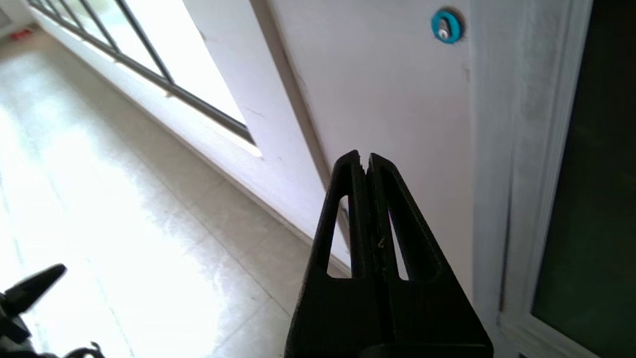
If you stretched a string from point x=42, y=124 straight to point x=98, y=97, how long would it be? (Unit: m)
0.585 meters

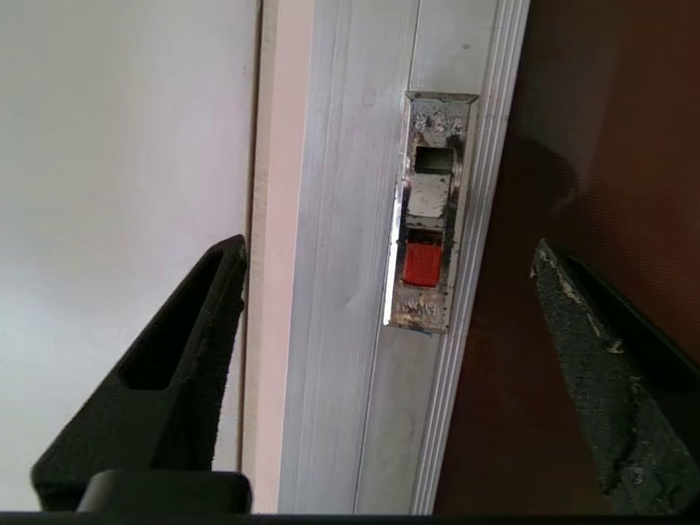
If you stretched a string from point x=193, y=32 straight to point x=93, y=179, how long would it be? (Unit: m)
0.177 meters

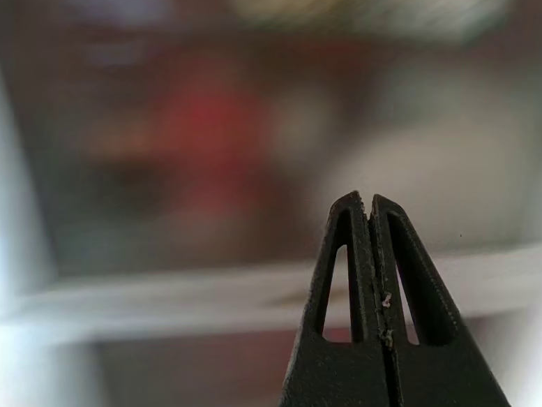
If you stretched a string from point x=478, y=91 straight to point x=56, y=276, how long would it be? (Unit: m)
0.459 meters

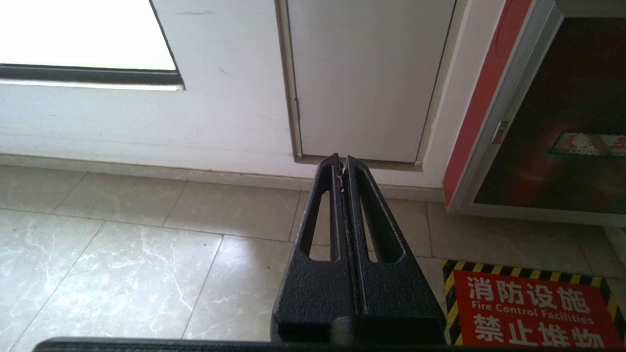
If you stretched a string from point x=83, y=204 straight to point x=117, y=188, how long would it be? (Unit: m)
0.162 meters

